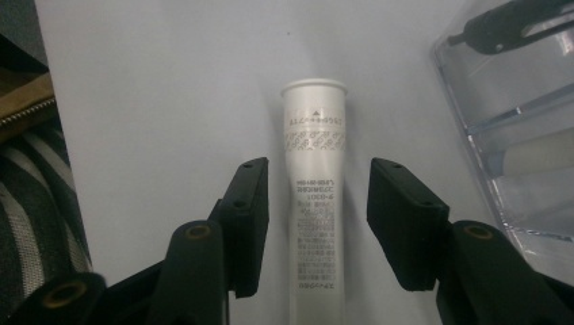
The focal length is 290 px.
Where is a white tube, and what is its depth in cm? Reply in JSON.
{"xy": [313, 96], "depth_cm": 10.6}
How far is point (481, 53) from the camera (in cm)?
11.4
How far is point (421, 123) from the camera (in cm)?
12.7
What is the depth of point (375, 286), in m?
0.122
